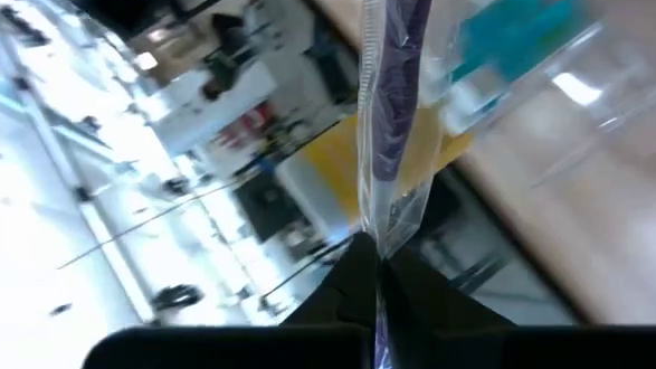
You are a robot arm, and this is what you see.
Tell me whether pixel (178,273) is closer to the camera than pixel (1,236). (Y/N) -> N.
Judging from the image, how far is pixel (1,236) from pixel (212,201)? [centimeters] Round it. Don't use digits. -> One hundred forty-eight centimetres.
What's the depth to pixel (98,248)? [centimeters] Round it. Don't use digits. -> Two hundred eighty-four centimetres.
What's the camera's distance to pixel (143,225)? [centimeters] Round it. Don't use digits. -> Three hundred twenty-four centimetres.
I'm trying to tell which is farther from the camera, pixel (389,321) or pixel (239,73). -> Pixel (239,73).
